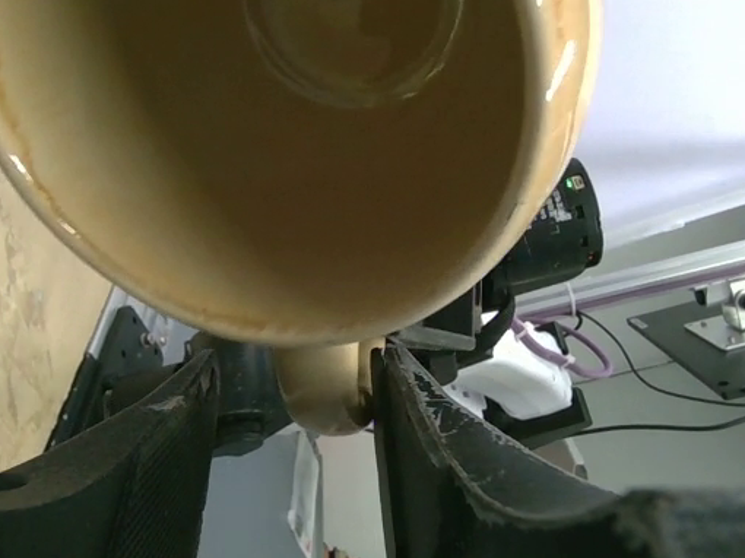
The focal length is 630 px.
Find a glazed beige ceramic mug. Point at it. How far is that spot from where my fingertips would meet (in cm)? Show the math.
Where the fingertips would meet: pixel (306, 362), depth ≈ 14.8 cm
Glazed beige ceramic mug: pixel (276, 78), depth ≈ 13.9 cm
Forward = object depth - fingertip depth = 13.9 - 14.8 = -0.9 cm
Right of the fingertips ≈ -0.6 cm
Down from the fingertips ≈ -6.4 cm
Total distance = √(forward² + right² + down²) = √((-0.9)² + (-0.6)² + (-6.4)²) = 6.5 cm
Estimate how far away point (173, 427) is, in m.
0.104
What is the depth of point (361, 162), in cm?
13.0
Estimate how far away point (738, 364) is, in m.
0.707
